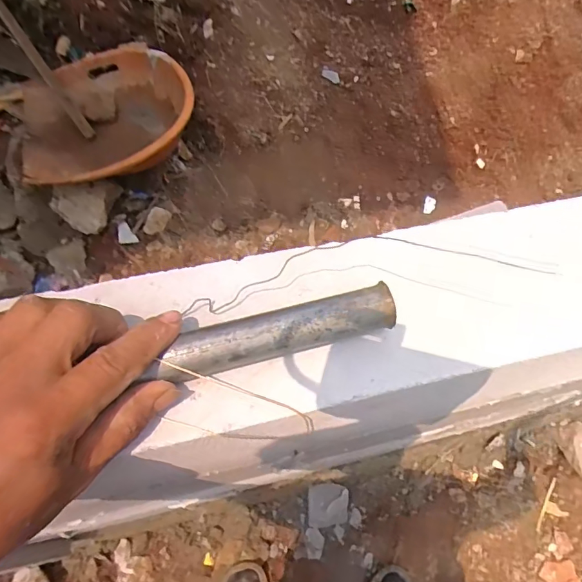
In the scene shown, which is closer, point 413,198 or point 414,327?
point 414,327

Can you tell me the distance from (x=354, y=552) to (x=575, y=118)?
129.0cm

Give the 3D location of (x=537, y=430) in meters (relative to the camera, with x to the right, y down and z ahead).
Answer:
(0.652, 0.370, 1.204)

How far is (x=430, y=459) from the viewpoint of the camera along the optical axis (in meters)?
1.173

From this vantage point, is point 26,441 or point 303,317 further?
point 303,317

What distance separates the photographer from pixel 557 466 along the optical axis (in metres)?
1.170

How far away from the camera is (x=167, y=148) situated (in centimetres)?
112.6

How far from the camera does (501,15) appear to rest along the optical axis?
1280 millimetres

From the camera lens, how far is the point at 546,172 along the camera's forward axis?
1.270 m

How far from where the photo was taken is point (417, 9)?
1276 millimetres

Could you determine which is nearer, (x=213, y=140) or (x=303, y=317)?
(x=303, y=317)

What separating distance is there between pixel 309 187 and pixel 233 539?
0.910m

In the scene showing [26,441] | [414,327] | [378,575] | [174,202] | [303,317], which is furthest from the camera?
[174,202]

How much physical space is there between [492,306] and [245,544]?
1017 mm

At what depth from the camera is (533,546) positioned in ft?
3.616

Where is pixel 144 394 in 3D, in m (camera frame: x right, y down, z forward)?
(-0.070, 0.049, 0.217)

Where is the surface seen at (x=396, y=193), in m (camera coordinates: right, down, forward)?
(0.292, -0.271, 1.262)

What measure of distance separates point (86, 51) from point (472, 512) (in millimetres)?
1601

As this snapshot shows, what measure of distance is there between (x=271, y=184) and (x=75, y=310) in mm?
1084

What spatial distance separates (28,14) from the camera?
1333 millimetres

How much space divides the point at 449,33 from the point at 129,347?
141.1 cm

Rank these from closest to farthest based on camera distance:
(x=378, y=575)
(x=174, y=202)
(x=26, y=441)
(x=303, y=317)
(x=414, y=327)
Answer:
(x=26, y=441)
(x=303, y=317)
(x=414, y=327)
(x=378, y=575)
(x=174, y=202)

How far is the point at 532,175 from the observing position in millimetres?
1275
